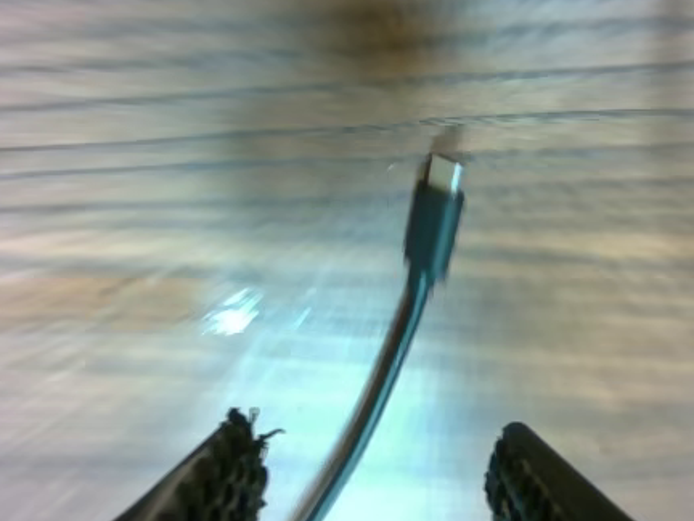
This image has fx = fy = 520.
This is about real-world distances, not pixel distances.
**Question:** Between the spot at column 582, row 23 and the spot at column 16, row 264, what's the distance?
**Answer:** approx. 14.4 cm

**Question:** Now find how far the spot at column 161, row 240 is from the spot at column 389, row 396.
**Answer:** approx. 7.4 cm

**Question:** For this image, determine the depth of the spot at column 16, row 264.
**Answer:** approx. 13.5 cm

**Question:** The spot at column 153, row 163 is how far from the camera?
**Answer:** approx. 12.2 cm

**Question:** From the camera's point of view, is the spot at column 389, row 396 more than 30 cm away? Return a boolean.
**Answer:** false

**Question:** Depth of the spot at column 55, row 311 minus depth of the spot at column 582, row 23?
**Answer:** approx. 3.7 cm

